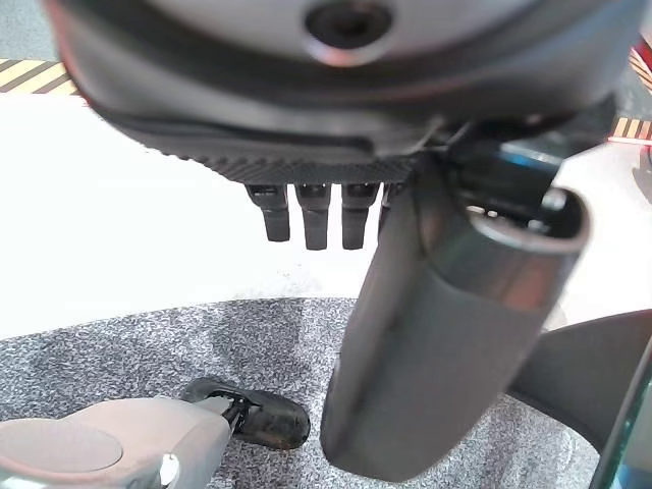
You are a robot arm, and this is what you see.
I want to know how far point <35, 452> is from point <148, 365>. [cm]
Roughly 35.1 centimetres in a straight line.
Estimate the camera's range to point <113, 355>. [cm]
Roughly 45.5 centimetres.
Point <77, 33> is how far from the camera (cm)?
Somewhere near 4.1 centimetres.
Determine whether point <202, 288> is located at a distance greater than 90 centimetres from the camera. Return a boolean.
False
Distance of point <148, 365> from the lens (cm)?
The camera is 46.2 centimetres from point <148, 365>.
